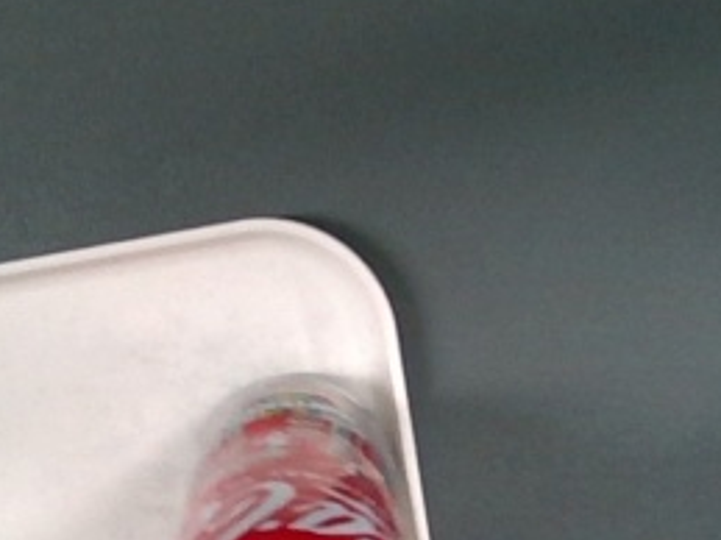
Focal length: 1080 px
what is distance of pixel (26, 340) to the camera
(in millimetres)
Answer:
286 millimetres or so.
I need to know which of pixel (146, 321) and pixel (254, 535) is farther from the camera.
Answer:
It would be pixel (146, 321).
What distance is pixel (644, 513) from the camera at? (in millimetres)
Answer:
Close to 299 millimetres.
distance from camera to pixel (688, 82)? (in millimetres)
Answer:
Looks like 287 millimetres.
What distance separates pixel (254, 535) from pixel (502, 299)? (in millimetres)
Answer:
approx 126 millimetres
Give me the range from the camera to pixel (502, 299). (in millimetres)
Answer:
Estimated at 291 millimetres.
